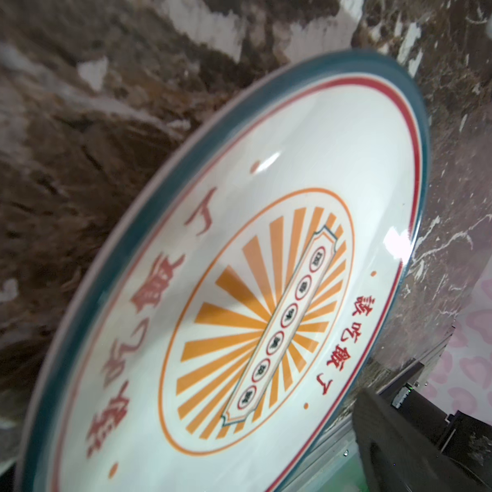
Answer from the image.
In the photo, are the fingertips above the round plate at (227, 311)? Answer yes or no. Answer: No
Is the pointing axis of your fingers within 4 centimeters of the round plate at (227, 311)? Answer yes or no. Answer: Yes
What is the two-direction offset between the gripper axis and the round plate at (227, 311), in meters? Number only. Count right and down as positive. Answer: [-0.001, -0.023]
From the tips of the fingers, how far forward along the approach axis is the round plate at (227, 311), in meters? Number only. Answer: 0.017
